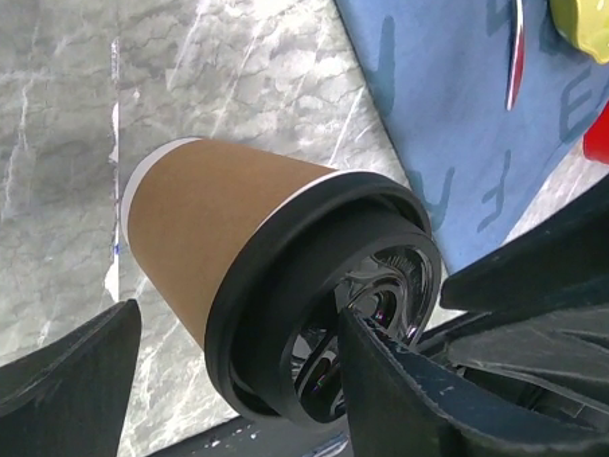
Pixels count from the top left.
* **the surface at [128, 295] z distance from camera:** 22.9 centimeters
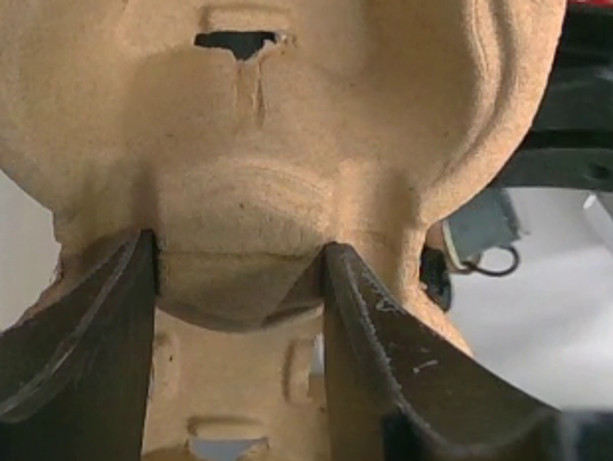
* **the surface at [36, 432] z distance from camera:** 7.0 centimeters
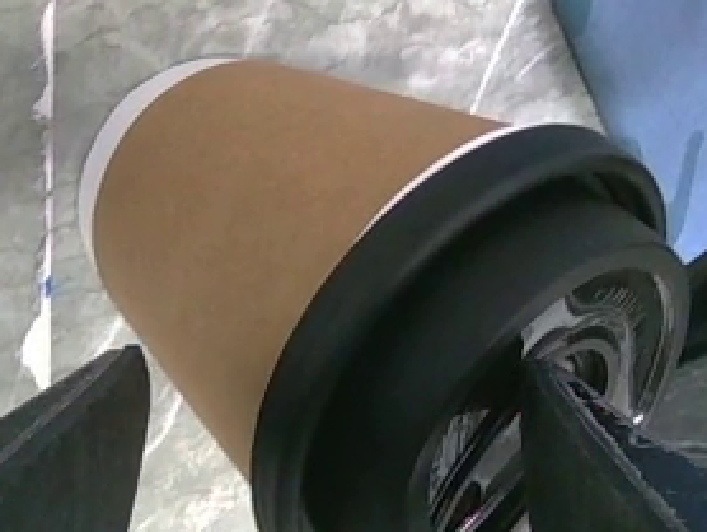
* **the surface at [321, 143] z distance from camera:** 16.2 centimeters
